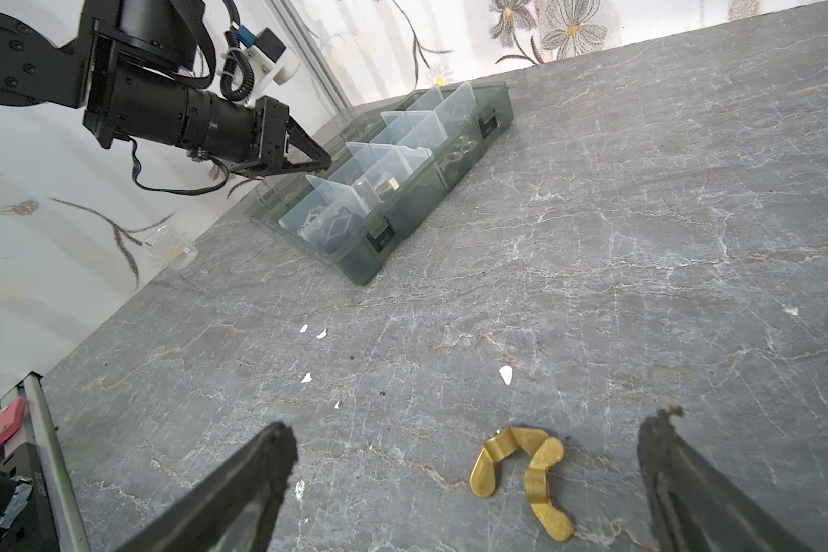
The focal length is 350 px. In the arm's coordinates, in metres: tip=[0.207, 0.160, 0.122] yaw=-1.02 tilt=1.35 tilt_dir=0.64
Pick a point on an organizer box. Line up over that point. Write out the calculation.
Organizer box: pixel (415, 204)
Spot straight below the gripper: (553, 543)
Gap right in the picture ≈ -0.090 m
Gap up in the picture ≈ 0.280 m
Picture right, in the arm's axes = (cos(yaw), sin(yaw)) = (cos(-1.02), sin(-1.02)) = (0.523, -0.852)
Picture up, in the arm's axes = (-sin(yaw), cos(yaw)) = (0.852, 0.523)
Move = gap right × picture right + gap up × picture up = -0.090 × (0.523, -0.852) + 0.280 × (0.852, 0.523) = (0.191, 0.223) m
Target = tip + move = (0.207, 0.160) + (0.191, 0.223) = (0.398, 0.383) m
Distance to move = √(0.191² + 0.223²) = 0.294 m
Already lined up (within 0.02 m)? 0.294 ≥ 0.02, so no
